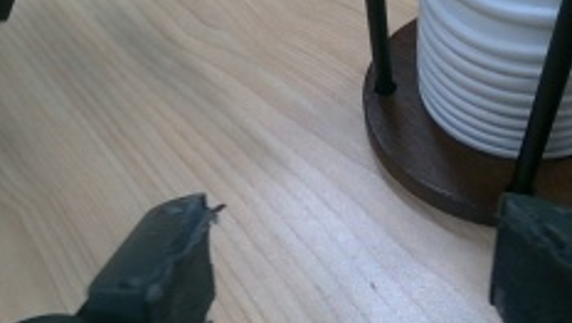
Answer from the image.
depth from camera for the surface at (449, 168)
a. 18.0 centimeters b. 31.0 centimeters
a
Which is farther away in this picture, the surface at (57, 6) or the surface at (70, 213)?
a. the surface at (70, 213) b. the surface at (57, 6)
b
How far into the scene is the surface at (506, 277), counting from the camera?
a. 8.9 centimeters b. 6.4 centimeters
a
I'd like to know which is nearer the camera: the surface at (13, 62) or the surface at (250, 210).
a. the surface at (250, 210) b. the surface at (13, 62)
a
distance from camera to the surface at (445, 139)?
a. 90.7 centimeters b. 18.8 centimeters c. 41.3 centimeters
b
